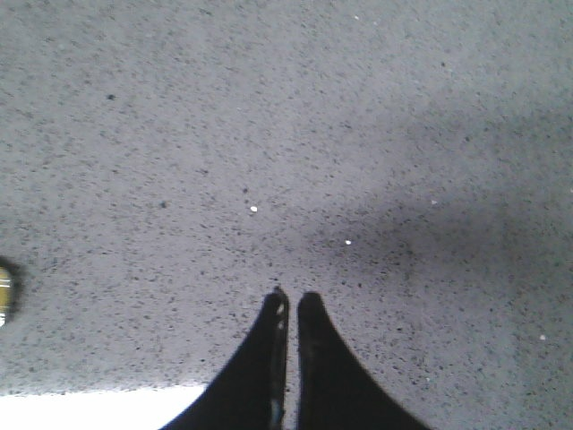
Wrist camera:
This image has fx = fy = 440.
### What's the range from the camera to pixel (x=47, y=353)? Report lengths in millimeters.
297 millimetres

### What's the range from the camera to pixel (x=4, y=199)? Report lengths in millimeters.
316 millimetres

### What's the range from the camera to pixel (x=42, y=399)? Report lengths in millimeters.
292 millimetres

